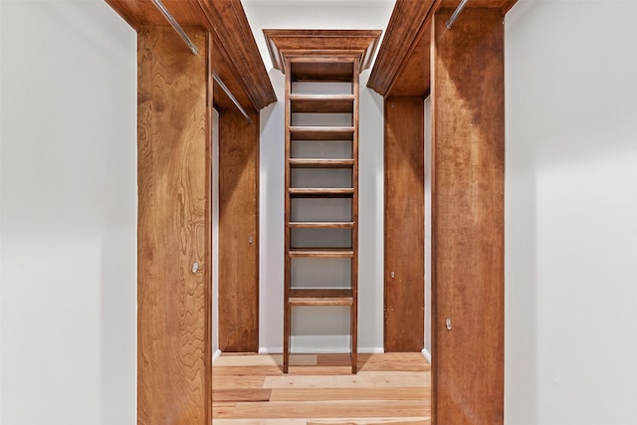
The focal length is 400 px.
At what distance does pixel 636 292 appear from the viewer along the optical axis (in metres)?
0.95

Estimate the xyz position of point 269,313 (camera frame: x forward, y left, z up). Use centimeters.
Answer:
(329, 41, -83)

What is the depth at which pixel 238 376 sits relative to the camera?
9.12 feet

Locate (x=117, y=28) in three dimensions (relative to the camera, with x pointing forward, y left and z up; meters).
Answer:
(1.44, 0.73, 0.67)

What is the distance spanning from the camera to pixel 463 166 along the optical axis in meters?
1.59

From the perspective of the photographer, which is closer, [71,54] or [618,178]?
[618,178]

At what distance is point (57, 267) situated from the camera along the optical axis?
113 cm

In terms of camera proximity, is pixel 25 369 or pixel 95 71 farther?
pixel 95 71

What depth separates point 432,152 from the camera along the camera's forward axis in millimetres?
1613

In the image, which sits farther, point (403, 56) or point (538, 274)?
point (403, 56)

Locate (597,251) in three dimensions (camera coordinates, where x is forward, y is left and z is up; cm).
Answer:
(108, -76, -11)

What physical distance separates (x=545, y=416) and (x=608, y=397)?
359 mm

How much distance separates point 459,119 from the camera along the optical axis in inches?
62.5

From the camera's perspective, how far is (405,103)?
3.18 m

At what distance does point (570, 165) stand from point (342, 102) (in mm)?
1966

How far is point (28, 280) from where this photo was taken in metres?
1.02

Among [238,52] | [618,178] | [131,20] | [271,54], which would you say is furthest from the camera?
[271,54]

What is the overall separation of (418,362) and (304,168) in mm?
1751

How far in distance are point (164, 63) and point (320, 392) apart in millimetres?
2092

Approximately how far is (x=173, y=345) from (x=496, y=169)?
4.87 feet

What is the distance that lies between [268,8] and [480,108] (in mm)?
2110

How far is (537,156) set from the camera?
137 centimetres

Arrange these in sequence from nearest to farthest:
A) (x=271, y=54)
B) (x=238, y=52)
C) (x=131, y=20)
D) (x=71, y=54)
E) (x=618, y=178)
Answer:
(x=618, y=178), (x=71, y=54), (x=131, y=20), (x=238, y=52), (x=271, y=54)
